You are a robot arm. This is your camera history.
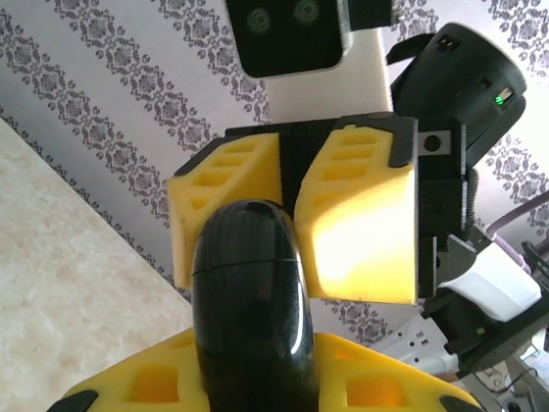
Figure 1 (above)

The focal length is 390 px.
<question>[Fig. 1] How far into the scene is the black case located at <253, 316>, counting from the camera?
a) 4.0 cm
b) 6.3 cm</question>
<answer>b</answer>
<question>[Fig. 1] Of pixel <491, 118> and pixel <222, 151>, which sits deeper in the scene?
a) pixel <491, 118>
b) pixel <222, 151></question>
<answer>a</answer>
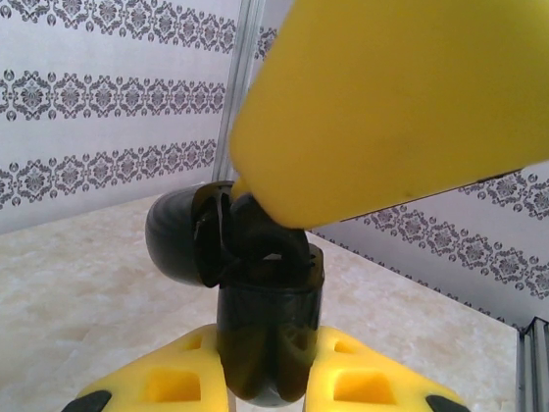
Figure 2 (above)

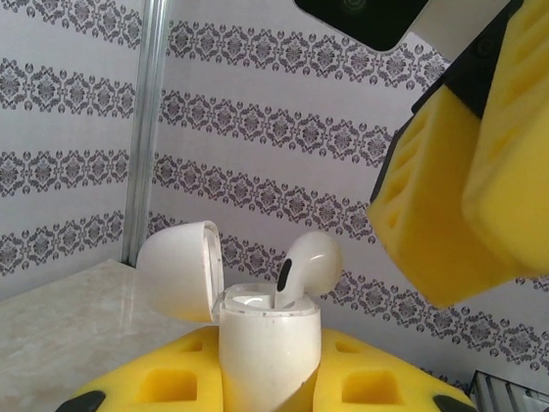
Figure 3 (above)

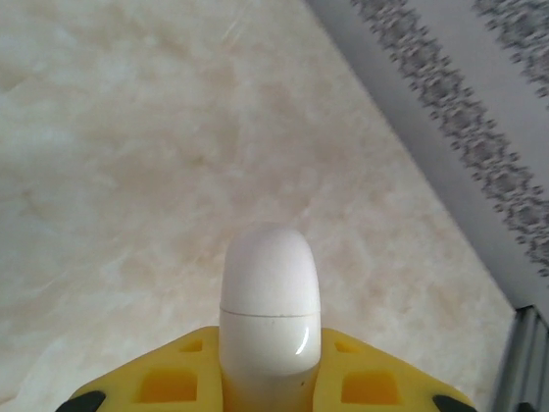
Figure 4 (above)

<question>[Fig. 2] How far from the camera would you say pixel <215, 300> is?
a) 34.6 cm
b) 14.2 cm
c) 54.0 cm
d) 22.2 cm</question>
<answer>c</answer>
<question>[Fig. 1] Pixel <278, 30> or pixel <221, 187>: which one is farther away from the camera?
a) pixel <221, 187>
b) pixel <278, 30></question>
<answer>b</answer>
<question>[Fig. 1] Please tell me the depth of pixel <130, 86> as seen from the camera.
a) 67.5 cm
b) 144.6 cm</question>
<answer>a</answer>
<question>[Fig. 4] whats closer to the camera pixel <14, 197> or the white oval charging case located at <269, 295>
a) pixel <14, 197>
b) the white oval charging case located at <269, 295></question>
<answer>b</answer>
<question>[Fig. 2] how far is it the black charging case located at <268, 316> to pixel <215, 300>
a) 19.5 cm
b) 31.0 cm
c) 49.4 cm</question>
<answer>c</answer>
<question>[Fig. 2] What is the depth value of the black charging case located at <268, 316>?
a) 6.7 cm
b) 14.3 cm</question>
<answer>a</answer>
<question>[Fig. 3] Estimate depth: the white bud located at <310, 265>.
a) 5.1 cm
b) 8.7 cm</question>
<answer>b</answer>
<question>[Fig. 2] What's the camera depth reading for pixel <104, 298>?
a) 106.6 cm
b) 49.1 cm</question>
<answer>b</answer>
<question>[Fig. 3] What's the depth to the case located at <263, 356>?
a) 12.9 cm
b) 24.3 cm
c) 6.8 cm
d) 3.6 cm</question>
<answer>c</answer>
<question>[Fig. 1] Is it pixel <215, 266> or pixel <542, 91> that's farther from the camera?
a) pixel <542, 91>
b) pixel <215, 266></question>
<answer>a</answer>
